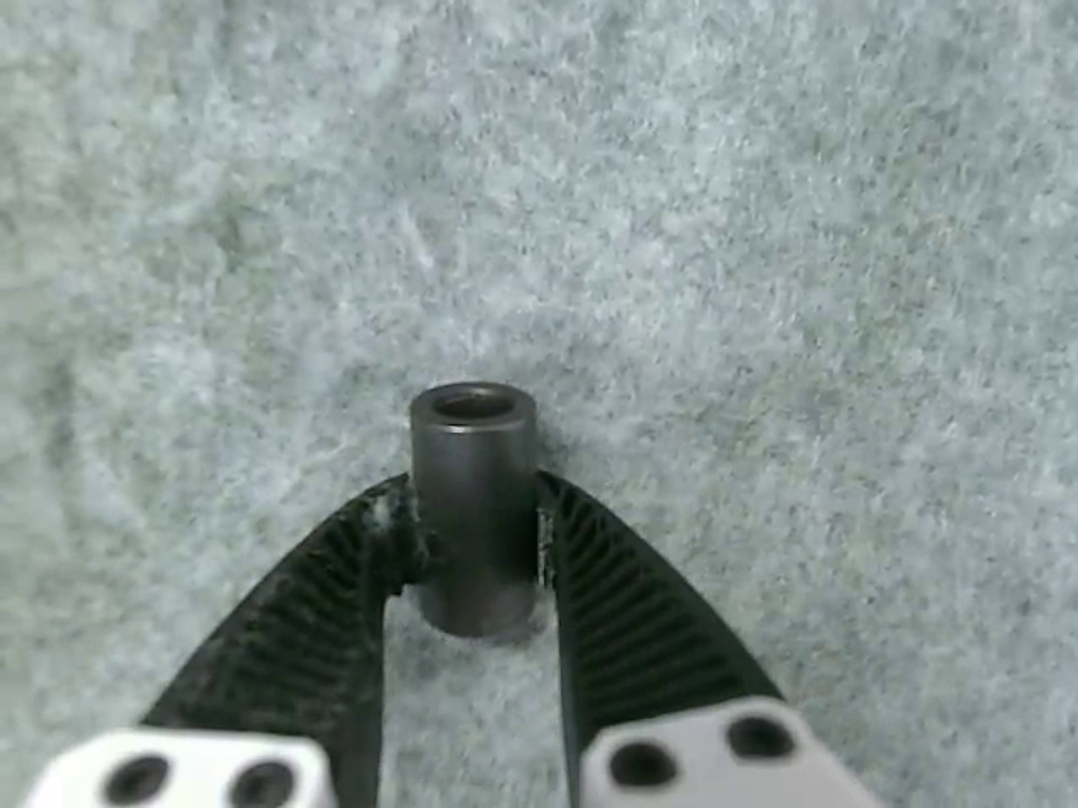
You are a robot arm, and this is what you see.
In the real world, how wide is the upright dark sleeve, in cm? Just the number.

1.7

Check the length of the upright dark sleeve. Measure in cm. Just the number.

3.9

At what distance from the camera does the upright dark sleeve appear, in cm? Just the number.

10.9

